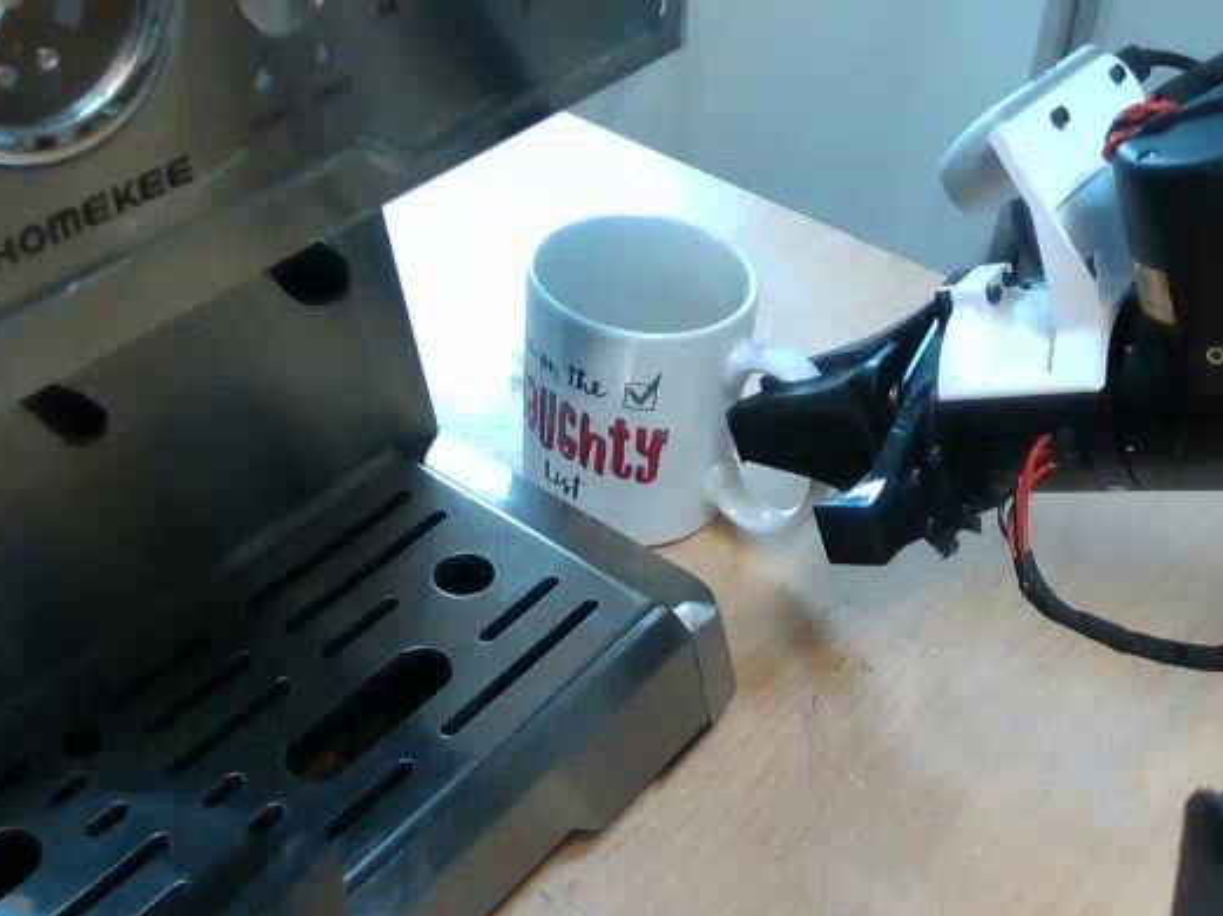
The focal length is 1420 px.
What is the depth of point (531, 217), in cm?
68.8
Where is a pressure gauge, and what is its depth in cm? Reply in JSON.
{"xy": [43, 59], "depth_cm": 19.9}
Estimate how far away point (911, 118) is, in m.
1.356
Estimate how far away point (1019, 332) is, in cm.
40.3
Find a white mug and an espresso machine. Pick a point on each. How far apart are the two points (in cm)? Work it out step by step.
White mug: pixel (634, 376), depth ≈ 46.0 cm
Espresso machine: pixel (113, 212), depth ≈ 21.8 cm
Offset across the image ≈ 6.6 cm
Depth offset = 46.0 - 21.8 = 24.2 cm
Total distance = sqrt(offset across the image^2 + depth offset^2) = sqrt(6.6^2 + 24.2^2) = 25.1 cm
